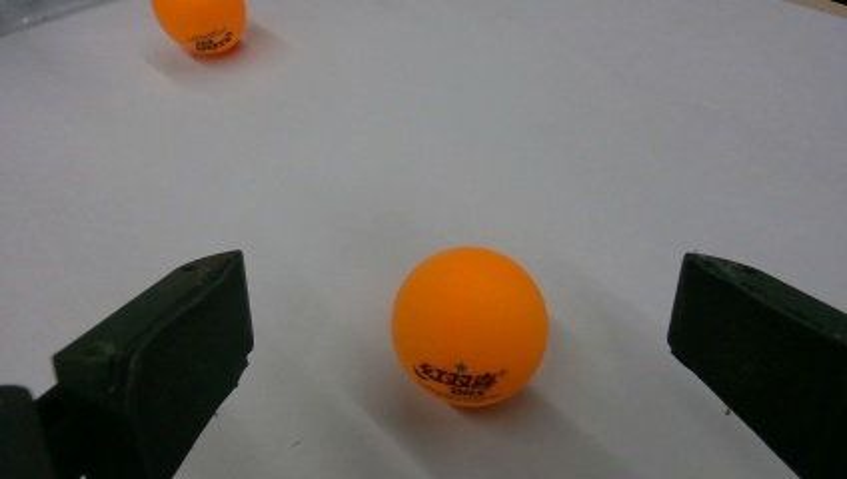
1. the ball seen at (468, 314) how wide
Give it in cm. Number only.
3.7
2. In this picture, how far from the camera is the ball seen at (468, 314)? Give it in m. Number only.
0.096
